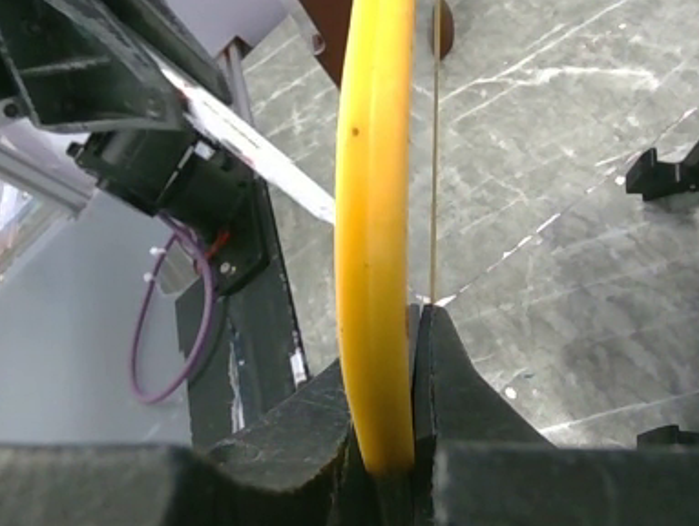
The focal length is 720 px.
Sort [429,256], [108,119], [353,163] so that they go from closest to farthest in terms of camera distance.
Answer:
[353,163] → [108,119] → [429,256]

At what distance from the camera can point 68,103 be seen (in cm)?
28.7

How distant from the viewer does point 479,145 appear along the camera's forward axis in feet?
1.688

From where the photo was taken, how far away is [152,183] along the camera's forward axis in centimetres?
61.2

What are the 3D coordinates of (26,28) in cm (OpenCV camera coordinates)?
(-11.8, -8.6, 27.4)

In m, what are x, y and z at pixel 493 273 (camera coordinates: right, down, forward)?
(0.092, 0.006, 0.452)

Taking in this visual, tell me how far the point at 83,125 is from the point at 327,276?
304 millimetres

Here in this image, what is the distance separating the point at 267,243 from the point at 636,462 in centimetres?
61.0

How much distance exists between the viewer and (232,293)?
64.2 cm

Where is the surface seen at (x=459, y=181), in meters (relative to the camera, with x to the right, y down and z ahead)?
(0.079, -0.059, 0.513)

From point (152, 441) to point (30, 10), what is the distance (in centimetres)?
42.4

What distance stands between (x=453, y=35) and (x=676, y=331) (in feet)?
1.138

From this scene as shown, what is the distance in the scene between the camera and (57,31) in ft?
0.900

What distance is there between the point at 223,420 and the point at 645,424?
0.331 metres

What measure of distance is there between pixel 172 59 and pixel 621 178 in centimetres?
27.7

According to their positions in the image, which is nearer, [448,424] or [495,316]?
[448,424]

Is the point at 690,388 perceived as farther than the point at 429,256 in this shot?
No

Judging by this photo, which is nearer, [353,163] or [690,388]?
[353,163]

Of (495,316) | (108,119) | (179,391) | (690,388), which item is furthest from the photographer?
(179,391)

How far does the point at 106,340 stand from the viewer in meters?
0.758

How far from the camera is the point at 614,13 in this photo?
481mm

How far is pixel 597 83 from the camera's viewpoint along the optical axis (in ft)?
1.519

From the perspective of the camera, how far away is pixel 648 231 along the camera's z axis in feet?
1.270
